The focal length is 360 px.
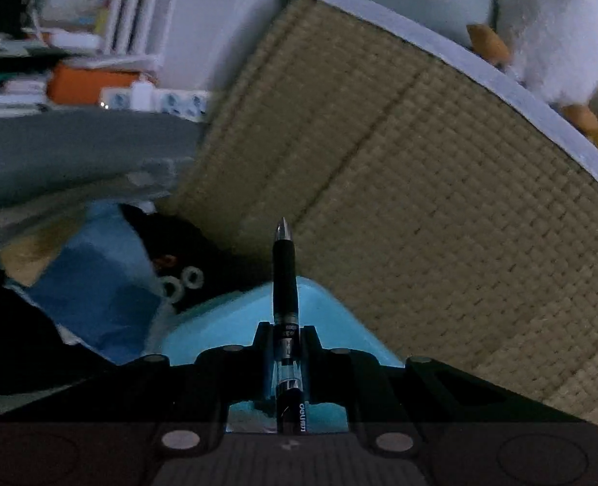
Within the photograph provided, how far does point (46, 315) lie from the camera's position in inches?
10.93

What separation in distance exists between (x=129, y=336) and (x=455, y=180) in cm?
33.7

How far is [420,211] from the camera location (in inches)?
13.16

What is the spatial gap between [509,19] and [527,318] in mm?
335

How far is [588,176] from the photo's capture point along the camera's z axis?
10.08 inches

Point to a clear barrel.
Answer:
(285,290)

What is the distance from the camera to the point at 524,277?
0.292 meters

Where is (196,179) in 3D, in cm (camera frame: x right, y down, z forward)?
(-14.2, -8.9, 48.4)

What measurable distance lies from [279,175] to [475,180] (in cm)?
21.5

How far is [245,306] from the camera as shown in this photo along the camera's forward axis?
0.247 metres

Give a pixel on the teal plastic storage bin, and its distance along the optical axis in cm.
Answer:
[325, 314], 32.3 cm

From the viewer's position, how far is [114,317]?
299mm

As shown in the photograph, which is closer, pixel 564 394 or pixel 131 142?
pixel 564 394

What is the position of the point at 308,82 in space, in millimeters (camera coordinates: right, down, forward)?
(12, -181, 380)

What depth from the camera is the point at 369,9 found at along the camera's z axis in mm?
333

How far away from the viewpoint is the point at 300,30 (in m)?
0.376

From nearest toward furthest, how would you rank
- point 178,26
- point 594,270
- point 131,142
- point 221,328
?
point 221,328 → point 594,270 → point 131,142 → point 178,26

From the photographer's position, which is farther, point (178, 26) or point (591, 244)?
point (178, 26)

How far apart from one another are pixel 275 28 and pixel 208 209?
0.256 meters
